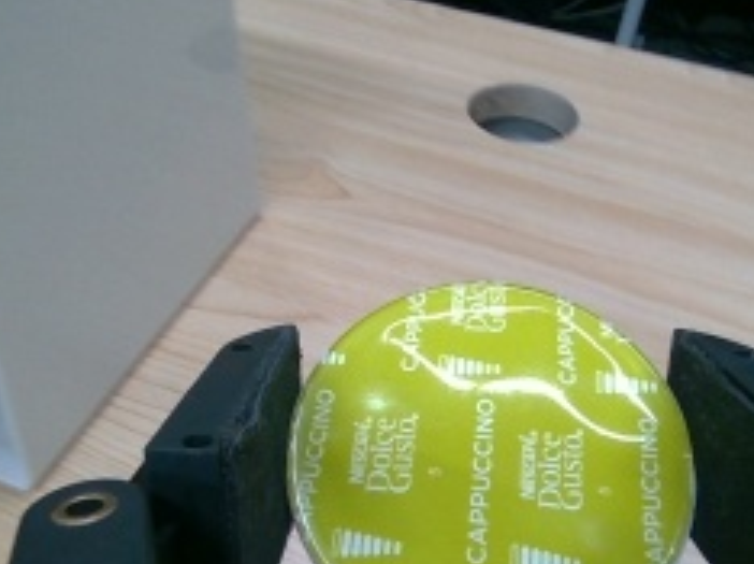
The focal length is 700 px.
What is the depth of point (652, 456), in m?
0.088
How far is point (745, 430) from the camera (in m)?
0.081
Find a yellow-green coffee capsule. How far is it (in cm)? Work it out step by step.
Position in the image: (494, 481)
Opposite edges: (291, 473), (691, 473)
Span in the image = 691 - 291 = 400 px
Physical span ~ 5.1 cm
Depth = focal length * physical span / span in the image = 700 * 5.1 / 400 = 8.9 cm
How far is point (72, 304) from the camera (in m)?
0.176
